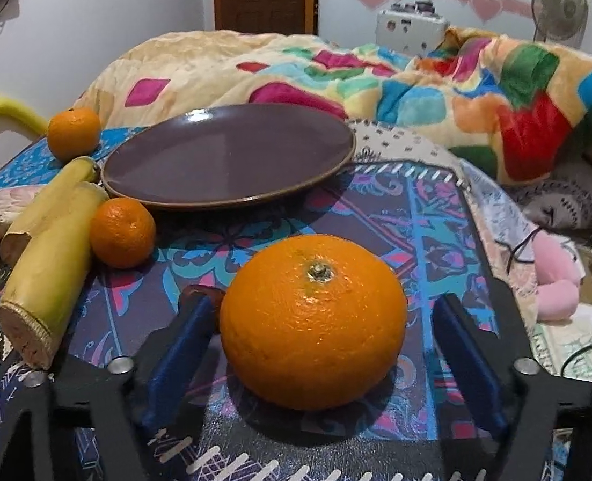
[request] From where this photo was taken, how far away is the point at x=415, y=303? Report lengths in centimetres. No need to be exact.
[reply] 14
[request] Compute the depth of the point at x=306, y=342 in camera coordinates. Report lengths in centimetres. No need to be exact.
[reply] 8
[request] How far off is the point at x=498, y=145 from the point at x=114, y=5? Report lengths in centimetres. No need to be exact.
[reply] 195
[request] Depth of the point at x=300, y=128 from the viewer? Report lengths in centimetres. No need to be exact.
[reply] 27
